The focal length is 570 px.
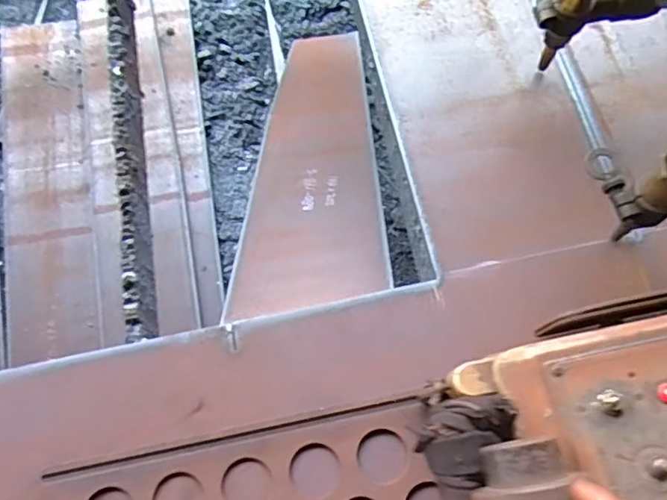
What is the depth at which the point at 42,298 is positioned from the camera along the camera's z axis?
131.0 centimetres

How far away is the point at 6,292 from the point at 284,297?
36.59 inches

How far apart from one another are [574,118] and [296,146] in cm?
51.3

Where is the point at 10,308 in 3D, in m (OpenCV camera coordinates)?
(-0.727, 0.132, 1.289)

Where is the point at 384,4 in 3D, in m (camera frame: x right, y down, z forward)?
(0.060, -0.293, 0.682)

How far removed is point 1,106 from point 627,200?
1.524 meters

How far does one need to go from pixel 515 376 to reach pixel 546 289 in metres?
0.160

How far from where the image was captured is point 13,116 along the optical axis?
57.29 inches

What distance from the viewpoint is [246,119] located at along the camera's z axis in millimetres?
1511

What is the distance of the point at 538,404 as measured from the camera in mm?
413

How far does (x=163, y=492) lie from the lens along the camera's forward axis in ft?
1.629

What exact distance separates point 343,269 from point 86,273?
884 millimetres

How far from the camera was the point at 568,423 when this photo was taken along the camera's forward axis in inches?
15.68

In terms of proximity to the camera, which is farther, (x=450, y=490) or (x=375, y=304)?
(x=375, y=304)

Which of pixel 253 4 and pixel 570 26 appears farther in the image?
pixel 253 4

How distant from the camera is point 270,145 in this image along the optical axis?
102.4cm

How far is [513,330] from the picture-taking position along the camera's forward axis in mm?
545

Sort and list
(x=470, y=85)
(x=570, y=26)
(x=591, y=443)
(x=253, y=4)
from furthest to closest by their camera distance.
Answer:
(x=253, y=4) → (x=470, y=85) → (x=570, y=26) → (x=591, y=443)

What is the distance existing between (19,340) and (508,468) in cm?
122.3

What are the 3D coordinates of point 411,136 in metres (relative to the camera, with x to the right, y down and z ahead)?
(0.084, -0.122, 0.618)

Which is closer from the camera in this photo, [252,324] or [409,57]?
[252,324]

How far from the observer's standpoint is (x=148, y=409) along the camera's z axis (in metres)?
0.525

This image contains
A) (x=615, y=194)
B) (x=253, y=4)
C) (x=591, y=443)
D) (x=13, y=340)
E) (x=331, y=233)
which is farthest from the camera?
(x=253, y=4)
